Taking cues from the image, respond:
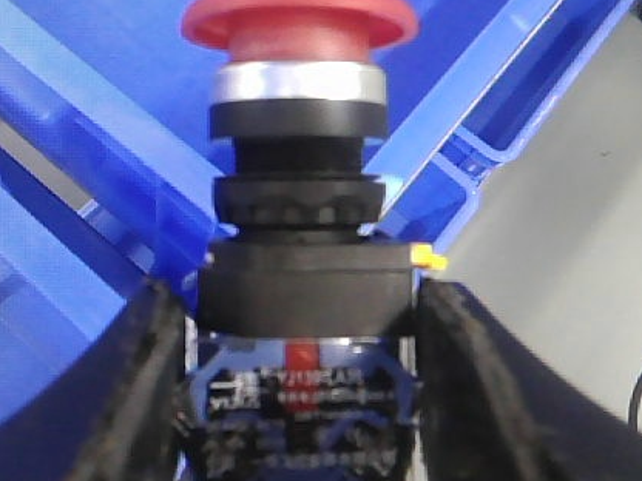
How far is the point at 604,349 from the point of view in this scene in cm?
132.2

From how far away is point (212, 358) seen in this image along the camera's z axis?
4.58 inches

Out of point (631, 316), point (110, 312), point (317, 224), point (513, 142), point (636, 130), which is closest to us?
point (317, 224)

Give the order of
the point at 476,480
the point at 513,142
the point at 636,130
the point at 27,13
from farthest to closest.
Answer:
the point at 636,130 → the point at 513,142 → the point at 27,13 → the point at 476,480

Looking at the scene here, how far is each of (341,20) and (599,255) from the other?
1.37 metres

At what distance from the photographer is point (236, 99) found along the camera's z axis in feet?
0.37

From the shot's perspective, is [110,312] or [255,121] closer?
[255,121]

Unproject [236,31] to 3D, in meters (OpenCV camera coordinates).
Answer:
(-0.013, -0.032, 0.115)

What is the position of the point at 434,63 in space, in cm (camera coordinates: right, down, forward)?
(7.3, -11.4, 48.2)

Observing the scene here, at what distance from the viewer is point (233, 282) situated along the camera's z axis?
11.6cm

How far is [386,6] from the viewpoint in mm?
113

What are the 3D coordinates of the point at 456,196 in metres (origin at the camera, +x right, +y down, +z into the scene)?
(0.173, -0.057, 0.978)

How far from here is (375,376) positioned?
11.7 cm

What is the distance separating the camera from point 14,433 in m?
0.08

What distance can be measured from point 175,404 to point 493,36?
0.23 metres

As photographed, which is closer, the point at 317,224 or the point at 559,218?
the point at 317,224

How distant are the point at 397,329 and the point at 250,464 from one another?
0.03 meters

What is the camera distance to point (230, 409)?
11.6 cm

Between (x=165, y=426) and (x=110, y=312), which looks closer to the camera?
(x=165, y=426)

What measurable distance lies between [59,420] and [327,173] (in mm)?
54

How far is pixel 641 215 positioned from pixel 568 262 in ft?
0.61

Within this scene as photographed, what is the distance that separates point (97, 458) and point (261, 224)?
48 mm

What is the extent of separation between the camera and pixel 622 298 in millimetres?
1363
